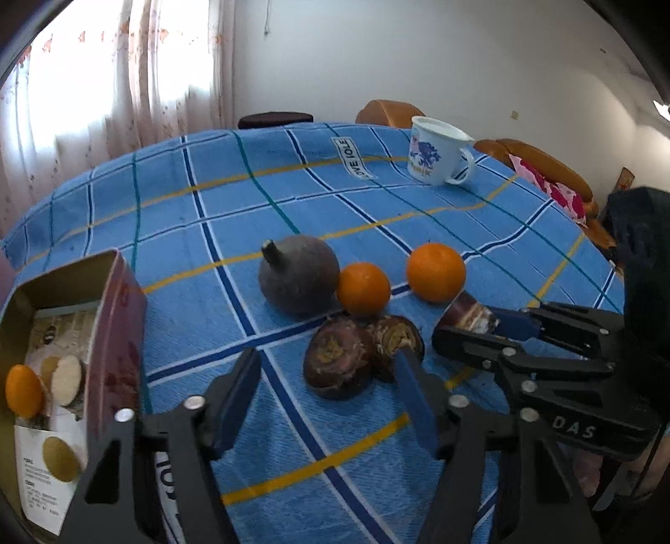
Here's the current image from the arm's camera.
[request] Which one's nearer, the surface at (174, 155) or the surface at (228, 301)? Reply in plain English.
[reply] The surface at (228, 301) is closer to the camera.
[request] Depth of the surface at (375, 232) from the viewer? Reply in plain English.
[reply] The surface at (375, 232) sits about 23.8 cm away.
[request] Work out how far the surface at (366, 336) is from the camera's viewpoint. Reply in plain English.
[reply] About 12.7 cm.
